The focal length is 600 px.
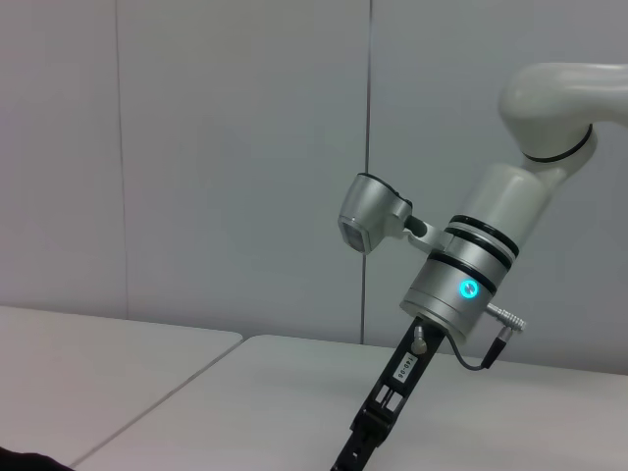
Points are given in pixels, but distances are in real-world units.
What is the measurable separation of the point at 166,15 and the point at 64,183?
302 millimetres

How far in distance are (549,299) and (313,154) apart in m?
0.362

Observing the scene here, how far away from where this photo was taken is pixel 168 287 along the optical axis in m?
0.917

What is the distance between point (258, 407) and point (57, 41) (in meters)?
0.620

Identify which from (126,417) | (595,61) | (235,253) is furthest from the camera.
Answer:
(235,253)

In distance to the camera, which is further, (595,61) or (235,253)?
(235,253)

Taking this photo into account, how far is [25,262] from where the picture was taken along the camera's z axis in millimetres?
974

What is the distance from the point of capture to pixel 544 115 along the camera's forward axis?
0.433 meters

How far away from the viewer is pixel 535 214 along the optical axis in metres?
0.458

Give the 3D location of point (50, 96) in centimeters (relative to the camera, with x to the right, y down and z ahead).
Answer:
(-38.5, -21.3, 90.6)

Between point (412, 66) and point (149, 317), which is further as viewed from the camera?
point (149, 317)

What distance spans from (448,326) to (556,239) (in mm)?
389

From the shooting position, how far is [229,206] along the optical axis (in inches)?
34.14

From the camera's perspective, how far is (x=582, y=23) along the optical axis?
710mm

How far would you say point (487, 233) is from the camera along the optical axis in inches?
17.65

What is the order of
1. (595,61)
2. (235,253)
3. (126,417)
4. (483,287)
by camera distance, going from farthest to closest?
(235,253) > (595,61) > (126,417) > (483,287)

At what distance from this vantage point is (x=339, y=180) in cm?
81.8

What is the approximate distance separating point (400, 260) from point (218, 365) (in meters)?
0.280

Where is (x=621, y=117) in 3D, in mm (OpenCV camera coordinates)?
(221, -85, 424)

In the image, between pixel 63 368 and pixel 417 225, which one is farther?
pixel 63 368

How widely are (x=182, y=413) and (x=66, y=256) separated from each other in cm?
45.3

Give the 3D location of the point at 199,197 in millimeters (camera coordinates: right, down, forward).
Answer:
(-158, -60, 877)

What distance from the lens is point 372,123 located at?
0.793m
